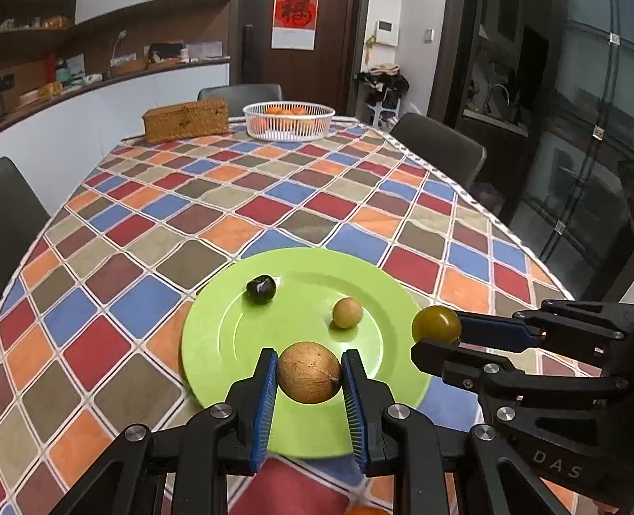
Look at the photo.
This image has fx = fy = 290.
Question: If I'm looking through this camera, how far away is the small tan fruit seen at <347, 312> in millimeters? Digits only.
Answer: 252

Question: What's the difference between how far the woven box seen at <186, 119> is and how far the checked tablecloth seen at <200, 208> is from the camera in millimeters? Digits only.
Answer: 282

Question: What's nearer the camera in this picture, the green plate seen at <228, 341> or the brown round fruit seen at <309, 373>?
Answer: brown round fruit

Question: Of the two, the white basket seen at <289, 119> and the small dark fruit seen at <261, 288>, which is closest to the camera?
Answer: small dark fruit

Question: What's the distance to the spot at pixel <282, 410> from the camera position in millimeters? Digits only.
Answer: 190

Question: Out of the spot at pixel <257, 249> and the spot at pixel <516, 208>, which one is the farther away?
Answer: spot at pixel <516, 208>

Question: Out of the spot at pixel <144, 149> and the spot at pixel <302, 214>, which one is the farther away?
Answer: spot at pixel <144, 149>

